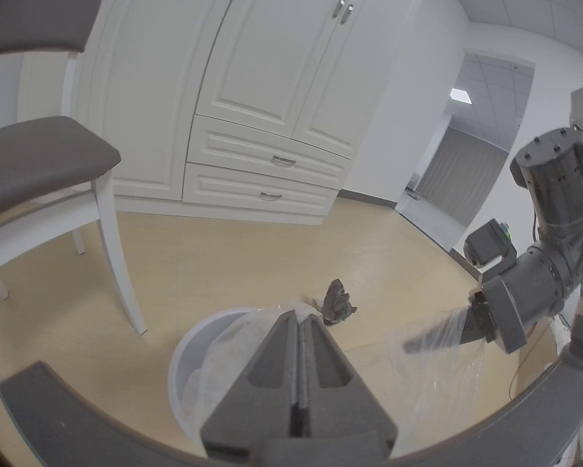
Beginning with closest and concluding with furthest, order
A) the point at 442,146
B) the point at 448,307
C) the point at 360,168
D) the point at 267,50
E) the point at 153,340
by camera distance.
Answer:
the point at 153,340 < the point at 267,50 < the point at 448,307 < the point at 360,168 < the point at 442,146

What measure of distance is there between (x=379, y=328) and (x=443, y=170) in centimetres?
640.2

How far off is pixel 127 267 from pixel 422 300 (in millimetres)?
1315

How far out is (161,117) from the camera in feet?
1.649

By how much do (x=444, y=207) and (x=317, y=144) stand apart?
5.868m

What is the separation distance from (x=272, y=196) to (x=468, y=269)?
2.057 m

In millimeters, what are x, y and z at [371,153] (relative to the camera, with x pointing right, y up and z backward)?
(789, 774, -1662)

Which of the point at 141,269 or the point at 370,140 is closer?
the point at 141,269

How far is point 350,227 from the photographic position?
1329 millimetres

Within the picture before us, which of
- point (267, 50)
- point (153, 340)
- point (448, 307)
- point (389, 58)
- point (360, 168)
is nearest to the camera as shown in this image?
point (153, 340)

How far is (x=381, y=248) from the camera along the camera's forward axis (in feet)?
4.018

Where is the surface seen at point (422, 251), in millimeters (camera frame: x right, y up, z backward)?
(1156, -177, -1458)

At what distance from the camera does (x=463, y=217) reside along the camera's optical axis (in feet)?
13.499

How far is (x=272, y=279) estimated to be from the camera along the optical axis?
693 millimetres

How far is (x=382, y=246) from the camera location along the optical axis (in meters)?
1.248

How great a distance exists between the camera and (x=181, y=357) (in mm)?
204

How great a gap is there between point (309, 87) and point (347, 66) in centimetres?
21.0

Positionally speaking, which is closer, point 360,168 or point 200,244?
point 200,244

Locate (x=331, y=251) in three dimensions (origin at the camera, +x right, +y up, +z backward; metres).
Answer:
(0.213, -0.095, -0.994)

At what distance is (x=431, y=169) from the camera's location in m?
4.966

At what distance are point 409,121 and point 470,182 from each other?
465.3cm

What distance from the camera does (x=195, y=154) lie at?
2.094 feet
